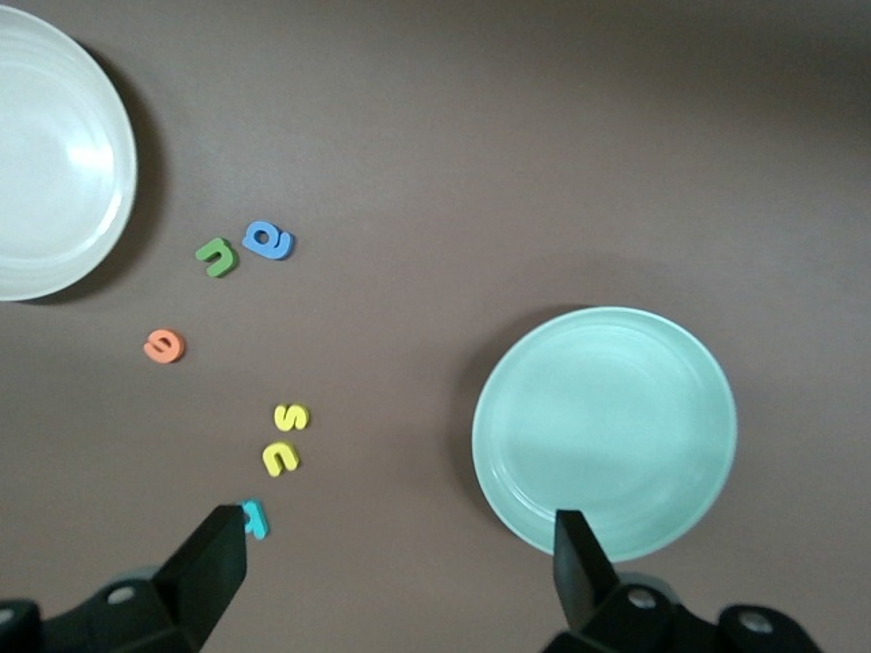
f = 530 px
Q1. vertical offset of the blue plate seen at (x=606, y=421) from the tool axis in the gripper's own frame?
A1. 41 mm down

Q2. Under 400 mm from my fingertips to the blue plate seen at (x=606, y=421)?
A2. Yes

